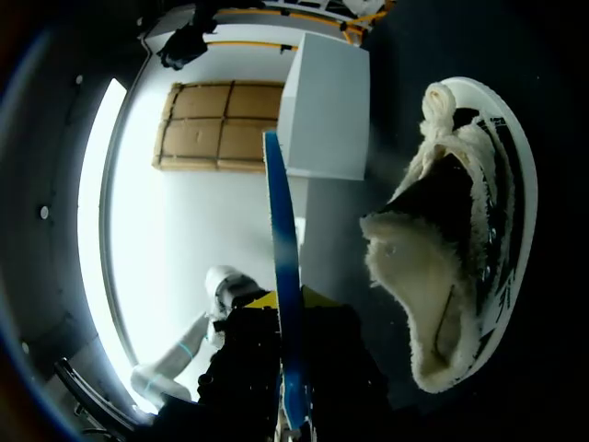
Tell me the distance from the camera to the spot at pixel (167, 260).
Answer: 1.40 m.
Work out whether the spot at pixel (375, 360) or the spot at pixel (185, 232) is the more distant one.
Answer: The spot at pixel (185, 232).
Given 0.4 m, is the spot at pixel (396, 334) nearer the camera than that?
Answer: Yes.
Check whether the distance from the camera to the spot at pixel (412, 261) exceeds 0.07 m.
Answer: Yes.
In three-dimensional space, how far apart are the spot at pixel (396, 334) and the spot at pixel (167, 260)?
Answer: 1.73 m.
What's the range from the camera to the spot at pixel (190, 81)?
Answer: 1.31 m.
